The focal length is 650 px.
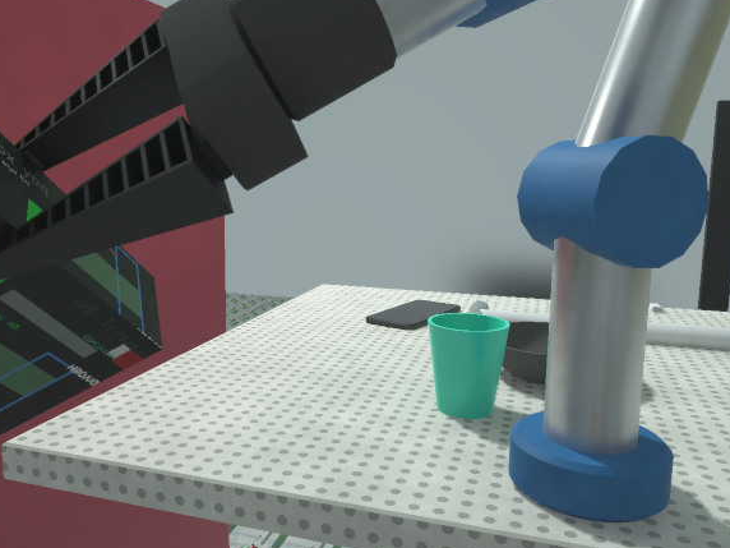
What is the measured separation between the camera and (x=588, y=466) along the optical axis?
1.280 ft

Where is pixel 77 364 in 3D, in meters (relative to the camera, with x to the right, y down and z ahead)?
(-0.161, 0.050, 0.353)

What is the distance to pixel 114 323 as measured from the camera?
340 mm

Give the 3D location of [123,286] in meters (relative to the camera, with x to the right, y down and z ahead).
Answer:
(-0.136, 0.007, 0.357)

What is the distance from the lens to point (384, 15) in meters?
0.27

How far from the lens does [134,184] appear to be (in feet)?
0.87

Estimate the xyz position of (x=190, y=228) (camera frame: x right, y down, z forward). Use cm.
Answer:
(-30.1, -8.0, 109.8)

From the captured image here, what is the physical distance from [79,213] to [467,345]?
34.5 centimetres

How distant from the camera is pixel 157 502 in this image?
44.4cm

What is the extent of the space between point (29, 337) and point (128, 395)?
0.27 meters

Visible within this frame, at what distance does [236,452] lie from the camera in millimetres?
471

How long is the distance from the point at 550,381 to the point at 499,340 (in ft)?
0.38

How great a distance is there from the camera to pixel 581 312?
397 millimetres

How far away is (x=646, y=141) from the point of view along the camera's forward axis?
0.36 m

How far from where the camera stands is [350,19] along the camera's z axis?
26.8 centimetres
